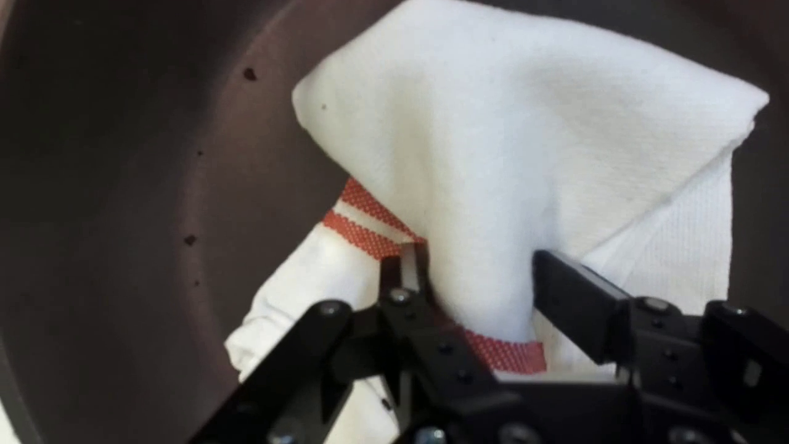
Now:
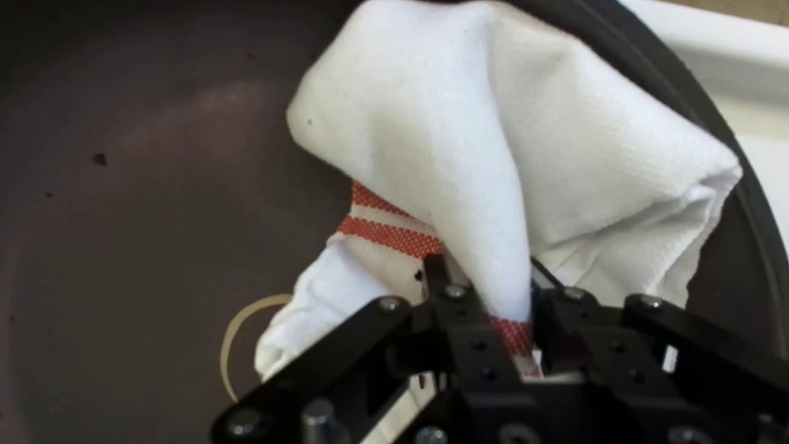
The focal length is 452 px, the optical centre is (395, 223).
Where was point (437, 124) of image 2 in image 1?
moved
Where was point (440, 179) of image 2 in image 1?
moved
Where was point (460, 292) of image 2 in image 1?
on the gripper
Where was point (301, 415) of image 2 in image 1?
on the gripper
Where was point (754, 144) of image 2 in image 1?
out of view
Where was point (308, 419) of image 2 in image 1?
on the gripper
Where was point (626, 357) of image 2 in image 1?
on the gripper
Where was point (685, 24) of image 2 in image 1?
out of view
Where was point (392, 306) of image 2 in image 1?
on the gripper
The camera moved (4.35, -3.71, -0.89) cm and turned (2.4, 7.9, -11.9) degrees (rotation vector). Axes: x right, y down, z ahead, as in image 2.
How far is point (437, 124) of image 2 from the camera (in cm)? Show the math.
In image 1: it moved, so can't triangulate
Estimated depth ≈ 12.7 cm
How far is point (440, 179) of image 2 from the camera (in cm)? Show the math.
In image 1: it moved, so can't triangulate
Estimated depth ≈ 13.1 cm
